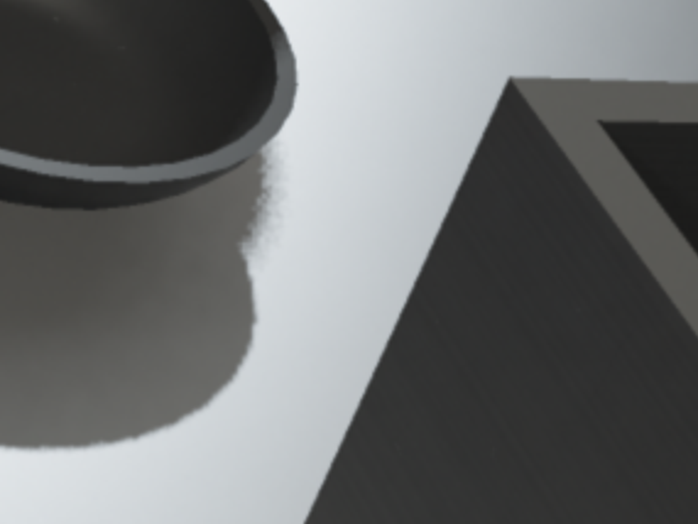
From where this photo was taken, how far away is the bowl near (15, 20)? 16.9 inches
Can you estimate how far the spot at (464, 429) is from the bowl near (15, 20)? 5.6 inches
Find the distance between the spot at (544, 228) and the camera. 11.7 inches
closer one? the spot at (290, 143) / the spot at (564, 407) the spot at (564, 407)
Find the depth of the spot at (669, 128). 12.1 inches
Quick one: the spot at (366, 368) or the spot at (464, 429), which is farther out from the camera? the spot at (366, 368)
Checking: how far is the spot at (246, 150) from my camera right now? 15.6 inches
Could you tell me how far apart the spot at (544, 228) and the spot at (564, 407) really are? 0.7 inches
